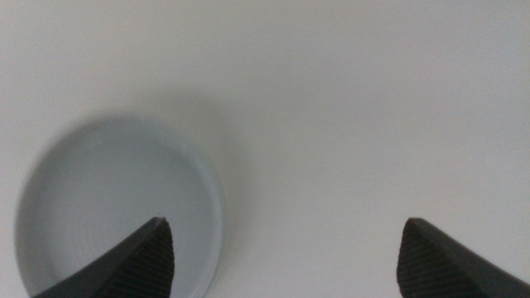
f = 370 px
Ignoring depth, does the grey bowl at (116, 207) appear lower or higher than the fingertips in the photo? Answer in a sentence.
The grey bowl at (116, 207) is higher in the photo.
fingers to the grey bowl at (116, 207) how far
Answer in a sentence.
The grey bowl at (116, 207) lies roughly 0.253 metres from the fingertips.
